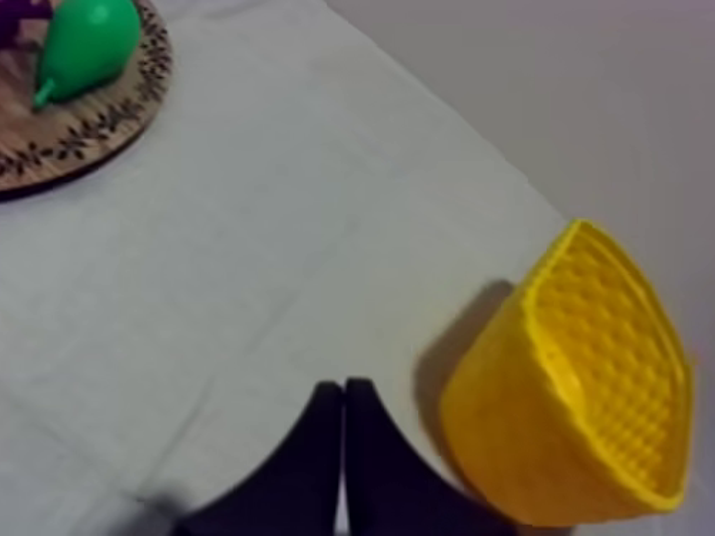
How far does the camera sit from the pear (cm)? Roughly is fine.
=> roughly 29 cm
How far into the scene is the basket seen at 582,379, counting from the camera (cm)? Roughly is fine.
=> roughly 46 cm
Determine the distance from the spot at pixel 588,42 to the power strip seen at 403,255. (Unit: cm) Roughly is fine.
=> not in the image
